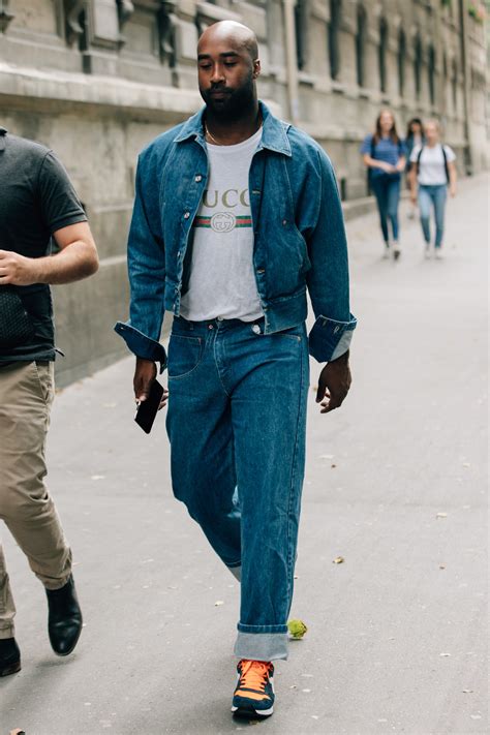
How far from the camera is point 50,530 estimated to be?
659 centimetres

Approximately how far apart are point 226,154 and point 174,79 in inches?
550

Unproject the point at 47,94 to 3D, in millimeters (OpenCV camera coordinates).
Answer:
(-1393, -1920, 14414)

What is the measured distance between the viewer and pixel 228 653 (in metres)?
6.90

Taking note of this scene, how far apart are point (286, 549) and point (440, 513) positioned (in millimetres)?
3444

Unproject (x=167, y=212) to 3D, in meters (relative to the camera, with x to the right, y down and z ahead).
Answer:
(-0.23, -0.46, 6.14)

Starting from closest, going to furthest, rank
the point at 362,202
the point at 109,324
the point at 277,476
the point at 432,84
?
the point at 277,476 < the point at 109,324 < the point at 362,202 < the point at 432,84

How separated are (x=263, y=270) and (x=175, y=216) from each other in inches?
12.9

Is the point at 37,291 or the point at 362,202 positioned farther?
the point at 362,202

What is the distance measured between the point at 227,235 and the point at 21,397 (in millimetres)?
879

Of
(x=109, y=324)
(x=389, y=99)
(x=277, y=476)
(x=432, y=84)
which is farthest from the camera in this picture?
(x=432, y=84)

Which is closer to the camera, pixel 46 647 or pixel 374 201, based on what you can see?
pixel 46 647

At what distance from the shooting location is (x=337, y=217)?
20.4 feet

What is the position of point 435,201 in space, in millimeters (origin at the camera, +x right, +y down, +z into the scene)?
(2481, -2165, 26651)

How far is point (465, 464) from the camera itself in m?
10.9

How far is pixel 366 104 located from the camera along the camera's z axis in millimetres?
42749

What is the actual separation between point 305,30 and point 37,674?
29111 mm

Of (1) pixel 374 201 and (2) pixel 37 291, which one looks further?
(1) pixel 374 201

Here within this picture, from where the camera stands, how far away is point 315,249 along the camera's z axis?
6.21 m

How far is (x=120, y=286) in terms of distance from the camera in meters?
16.7

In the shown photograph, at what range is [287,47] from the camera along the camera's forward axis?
1222 inches

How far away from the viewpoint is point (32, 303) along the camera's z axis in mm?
6493

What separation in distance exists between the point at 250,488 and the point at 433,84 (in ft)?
175
